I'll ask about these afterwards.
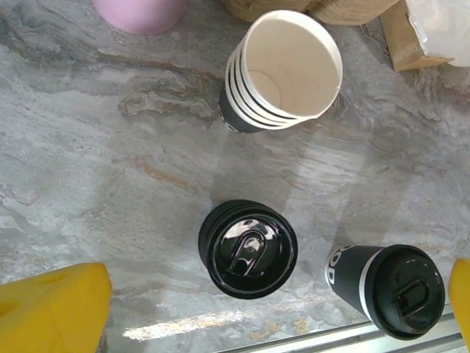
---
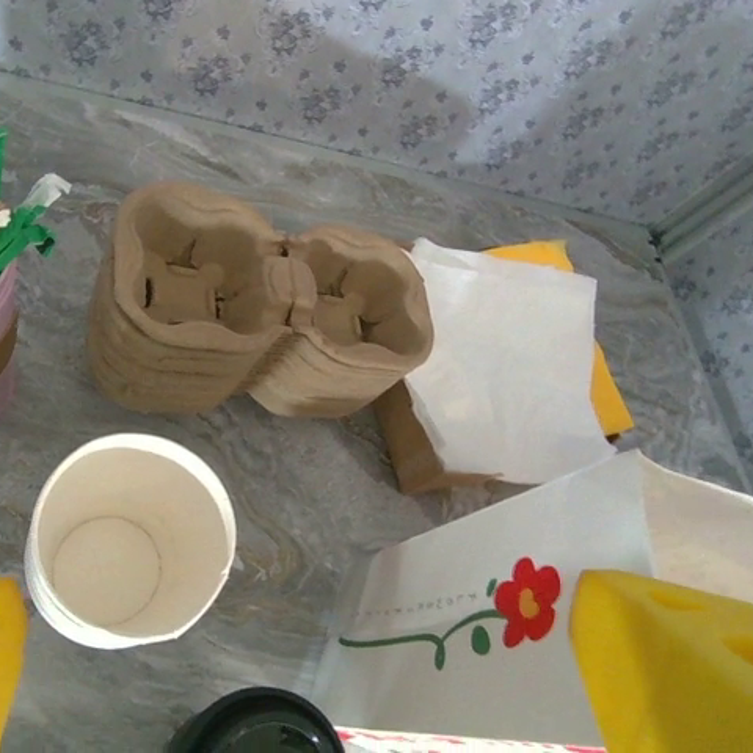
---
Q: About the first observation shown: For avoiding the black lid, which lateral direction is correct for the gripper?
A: Left
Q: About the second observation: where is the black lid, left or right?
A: Left
